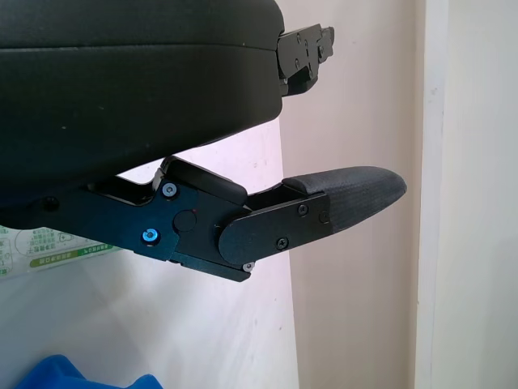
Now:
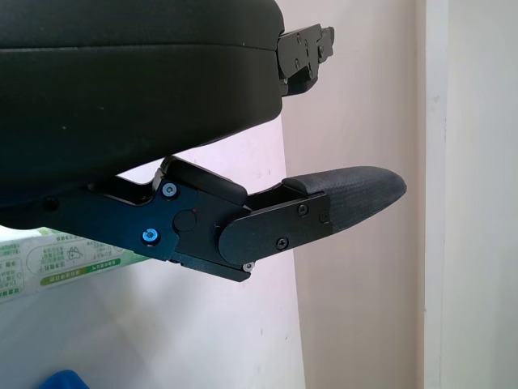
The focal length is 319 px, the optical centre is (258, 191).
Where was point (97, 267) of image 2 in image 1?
[89, 251]
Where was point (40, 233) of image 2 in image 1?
hidden
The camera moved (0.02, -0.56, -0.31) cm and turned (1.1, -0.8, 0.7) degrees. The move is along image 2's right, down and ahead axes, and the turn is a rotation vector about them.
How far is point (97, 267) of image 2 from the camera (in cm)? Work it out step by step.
In image 1: (89, 251)
Lens distortion: small
Corrected for the turn = (89, 251) rotated by (-1.1, 0.8, -0.7) degrees = (95, 259)
Disparity in y = 259 − 267 = -8 px, too small to triangulate
Depth ≈ 17.7 cm
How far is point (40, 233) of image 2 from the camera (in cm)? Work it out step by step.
In image 1: hidden, so can't triangulate
Depth ≈ 15.1 cm
